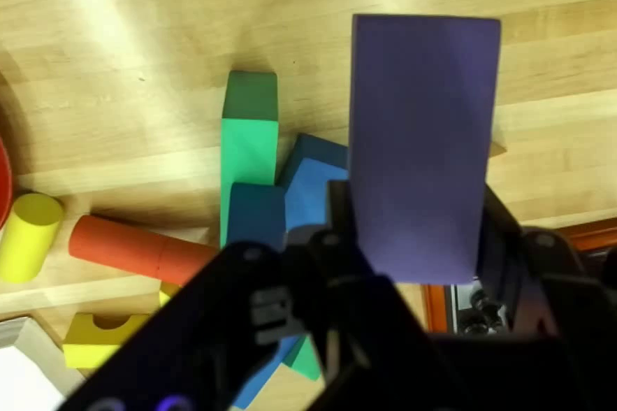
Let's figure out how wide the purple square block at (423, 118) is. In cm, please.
3.7 cm.
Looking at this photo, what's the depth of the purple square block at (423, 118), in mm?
136 mm.
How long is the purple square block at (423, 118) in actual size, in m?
0.074 m.
